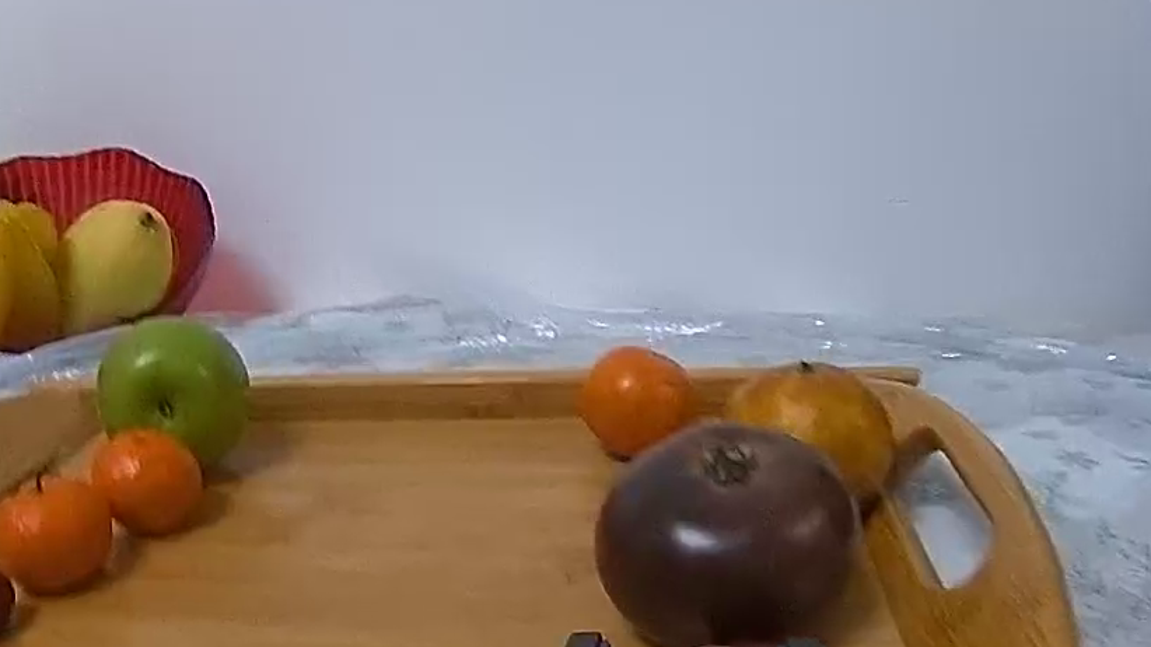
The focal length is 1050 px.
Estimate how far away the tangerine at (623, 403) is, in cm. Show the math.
Physical span: about 3.8 cm
Edge pixels: (587, 427), (680, 367)
Span in pixels = sqrt((680 - 587)^2 + (427 - 367)^2) = 111 px
Distance from the camera = focal length * physical span / span in pixels = 1050 * 3.8 / 111 = 35.9 cm
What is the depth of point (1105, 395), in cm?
48.8
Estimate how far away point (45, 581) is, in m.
0.259
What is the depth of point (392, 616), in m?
0.268
